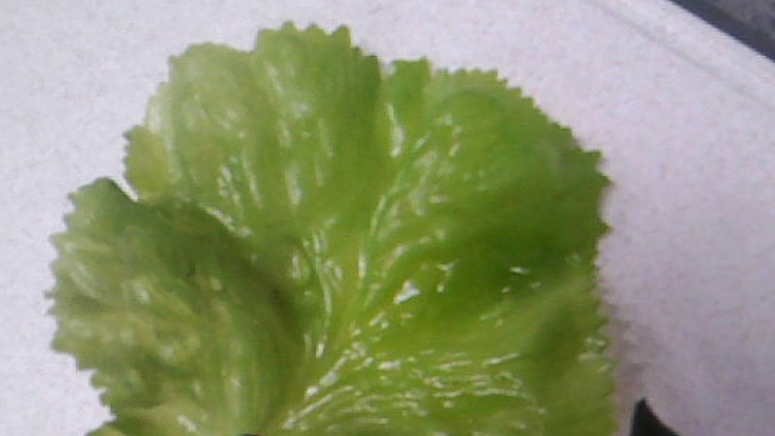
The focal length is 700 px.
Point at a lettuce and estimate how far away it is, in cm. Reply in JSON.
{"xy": [341, 270], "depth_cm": 15.2}
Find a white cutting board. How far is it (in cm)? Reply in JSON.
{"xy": [749, 256], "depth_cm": 16.1}
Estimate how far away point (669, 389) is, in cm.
15.7
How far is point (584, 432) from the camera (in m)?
0.145
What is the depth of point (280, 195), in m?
0.150
